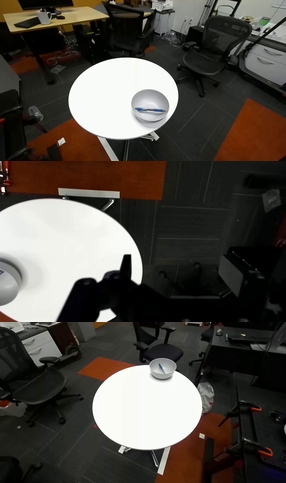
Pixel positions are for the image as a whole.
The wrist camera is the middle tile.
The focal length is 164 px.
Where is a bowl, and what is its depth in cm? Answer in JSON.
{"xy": [9, 289], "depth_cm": 60.9}
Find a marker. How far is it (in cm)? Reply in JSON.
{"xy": [1, 272], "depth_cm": 59.6}
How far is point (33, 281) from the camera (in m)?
0.640
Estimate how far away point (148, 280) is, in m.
2.004
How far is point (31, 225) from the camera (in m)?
0.543
